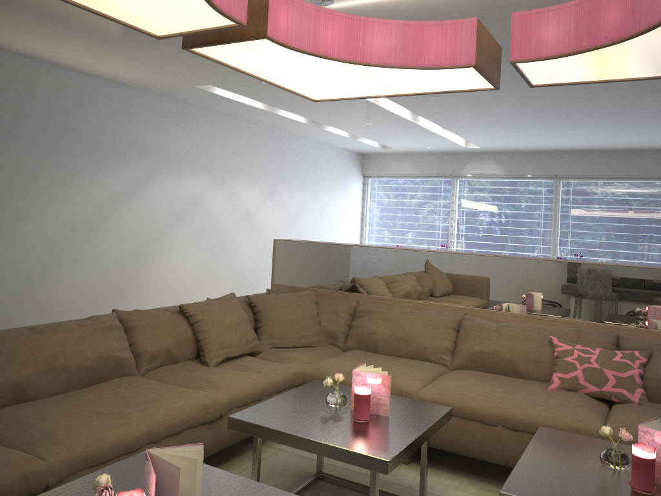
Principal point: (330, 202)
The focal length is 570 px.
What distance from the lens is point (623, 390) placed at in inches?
104

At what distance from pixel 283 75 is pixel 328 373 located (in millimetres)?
1568

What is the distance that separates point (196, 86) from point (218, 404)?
428 cm

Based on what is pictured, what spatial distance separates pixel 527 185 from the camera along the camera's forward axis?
31.9 feet

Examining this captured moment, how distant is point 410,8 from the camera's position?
353 cm

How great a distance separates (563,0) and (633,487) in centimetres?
260

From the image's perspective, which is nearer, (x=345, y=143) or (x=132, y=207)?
(x=132, y=207)

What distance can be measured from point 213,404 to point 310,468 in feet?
2.04

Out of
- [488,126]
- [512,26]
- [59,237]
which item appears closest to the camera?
[512,26]

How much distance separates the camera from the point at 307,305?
11.6 ft

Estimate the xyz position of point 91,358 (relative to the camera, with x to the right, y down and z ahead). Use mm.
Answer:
(-1015, 659, 2428)

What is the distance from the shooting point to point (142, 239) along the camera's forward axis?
21.0 ft

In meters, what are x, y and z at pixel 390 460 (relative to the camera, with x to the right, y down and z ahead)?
(0.19, 0.82, 1.82)

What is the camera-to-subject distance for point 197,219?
716 centimetres

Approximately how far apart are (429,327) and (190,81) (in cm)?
377

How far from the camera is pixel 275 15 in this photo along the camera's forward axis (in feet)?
7.79

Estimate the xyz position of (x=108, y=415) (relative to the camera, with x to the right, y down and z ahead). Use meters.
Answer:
(-0.82, 0.79, 2.11)

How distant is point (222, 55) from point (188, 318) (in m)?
1.36

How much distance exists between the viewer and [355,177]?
428 inches

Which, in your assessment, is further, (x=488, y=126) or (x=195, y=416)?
(x=488, y=126)

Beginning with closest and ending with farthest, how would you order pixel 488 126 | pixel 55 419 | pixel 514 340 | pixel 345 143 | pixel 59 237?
pixel 55 419, pixel 514 340, pixel 59 237, pixel 488 126, pixel 345 143

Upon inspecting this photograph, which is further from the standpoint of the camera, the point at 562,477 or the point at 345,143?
the point at 345,143

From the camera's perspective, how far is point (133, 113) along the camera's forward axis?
6.24 m
